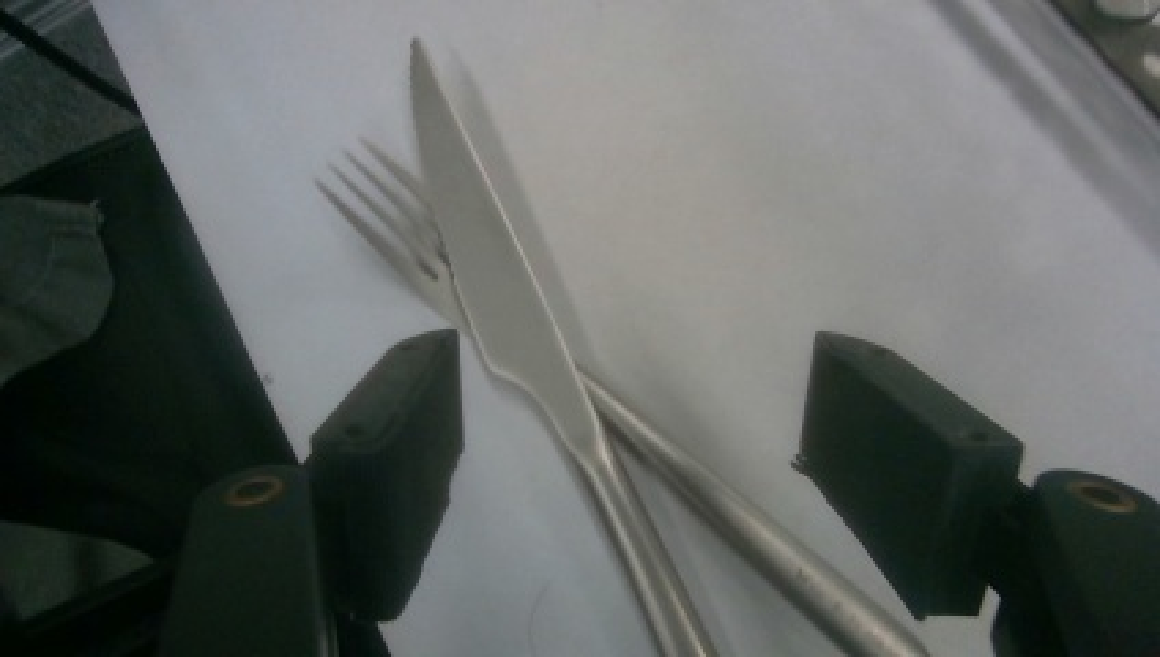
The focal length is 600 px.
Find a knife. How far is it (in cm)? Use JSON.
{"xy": [502, 297], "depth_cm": 16.7}
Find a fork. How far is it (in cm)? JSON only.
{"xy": [400, 231], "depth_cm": 17.4}
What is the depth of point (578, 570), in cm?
15.2
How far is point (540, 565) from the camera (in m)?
0.153
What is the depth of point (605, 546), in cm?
15.2
